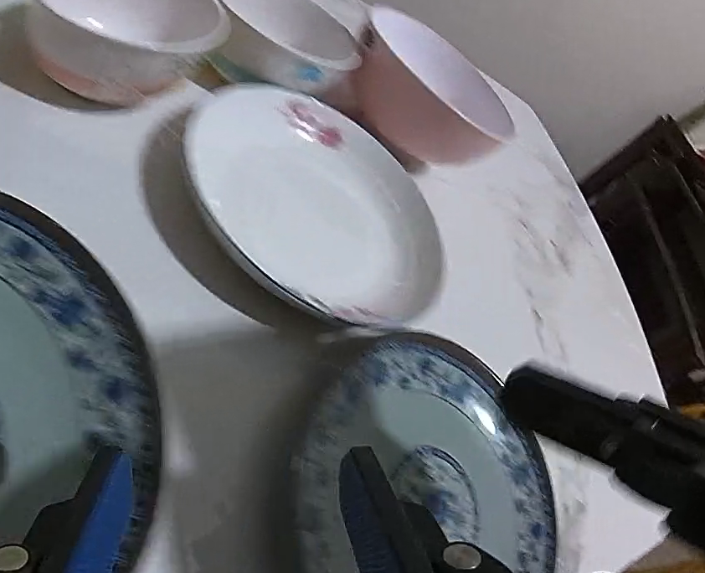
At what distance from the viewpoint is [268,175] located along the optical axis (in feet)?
1.006

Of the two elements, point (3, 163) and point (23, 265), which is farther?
point (3, 163)

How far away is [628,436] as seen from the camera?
13.7 cm

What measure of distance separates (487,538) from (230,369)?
0.178m

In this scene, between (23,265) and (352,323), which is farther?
(352,323)

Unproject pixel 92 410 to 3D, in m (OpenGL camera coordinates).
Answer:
(-0.095, -0.046, -0.169)

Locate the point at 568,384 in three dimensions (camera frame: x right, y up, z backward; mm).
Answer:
(82, -34, -177)

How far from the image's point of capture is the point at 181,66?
23.9cm

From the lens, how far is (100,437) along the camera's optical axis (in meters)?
0.166

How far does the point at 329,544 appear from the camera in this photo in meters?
0.200

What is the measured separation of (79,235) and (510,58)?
165.4cm

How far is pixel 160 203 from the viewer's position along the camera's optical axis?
247 millimetres

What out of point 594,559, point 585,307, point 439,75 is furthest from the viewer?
point 585,307

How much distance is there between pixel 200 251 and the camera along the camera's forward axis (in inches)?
9.78

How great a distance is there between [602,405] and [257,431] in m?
0.144

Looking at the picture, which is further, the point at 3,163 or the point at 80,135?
the point at 80,135

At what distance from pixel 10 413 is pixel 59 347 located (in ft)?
0.110

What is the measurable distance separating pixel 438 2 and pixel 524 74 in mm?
477

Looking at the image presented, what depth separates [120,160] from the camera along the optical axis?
0.246m

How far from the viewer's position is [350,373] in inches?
9.57

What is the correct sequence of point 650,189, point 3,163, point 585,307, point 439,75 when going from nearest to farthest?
point 3,163 < point 439,75 < point 585,307 < point 650,189

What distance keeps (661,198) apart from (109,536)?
8.136ft

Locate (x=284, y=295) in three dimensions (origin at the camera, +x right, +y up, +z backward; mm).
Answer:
(-30, -4, -229)
